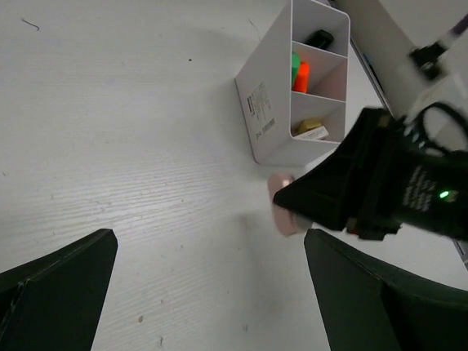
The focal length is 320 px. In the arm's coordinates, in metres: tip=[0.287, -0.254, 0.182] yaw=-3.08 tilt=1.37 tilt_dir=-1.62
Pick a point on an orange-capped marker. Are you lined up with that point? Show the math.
Orange-capped marker: at (300, 86)
Spot straight below the gripper: (128, 293)
Gap right in the picture ≈ 0.157 m
Gap up in the picture ≈ 0.243 m
Picture right, in the arm's axes = (cos(yaw), sin(yaw)) = (cos(-3.08), sin(-3.08)) = (-0.998, -0.062)
Picture up, in the arm's axes = (-sin(yaw), cos(yaw)) = (0.062, -0.998)
Move = gap right × picture right + gap up × picture up = 0.157 × (-0.998, -0.062) + 0.243 × (0.062, -0.998) = (-0.142, -0.252) m
New position = tip + move = (0.287, -0.254) + (-0.142, -0.252) = (0.145, -0.506) m
Distance to move = √((-0.142)² + (-0.252)²) = 0.289 m
Lined up (within 0.02 m)? 0.289 ≥ 0.02, so no
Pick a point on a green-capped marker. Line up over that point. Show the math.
Green-capped marker: at (296, 60)
Spot straight below the gripper: (128, 293)
Gap right in the picture ≈ 0.135 m
Gap up in the picture ≈ 0.249 m
Picture right, in the arm's axes = (cos(yaw), sin(yaw)) = (cos(-3.08), sin(-3.08)) = (-0.998, -0.062)
Picture up, in the arm's axes = (-sin(yaw), cos(yaw)) = (0.062, -0.998)
Move = gap right × picture right + gap up × picture up = 0.135 × (-0.998, -0.062) + 0.249 × (0.062, -0.998) = (-0.119, -0.257) m
New position = tip + move = (0.287, -0.254) + (-0.119, -0.257) = (0.168, -0.511) m
Distance to move = √((-0.119)² + (-0.257)²) = 0.283 m
Lined up to begin with (within 0.02 m)? 0.283 ≥ 0.02, so no
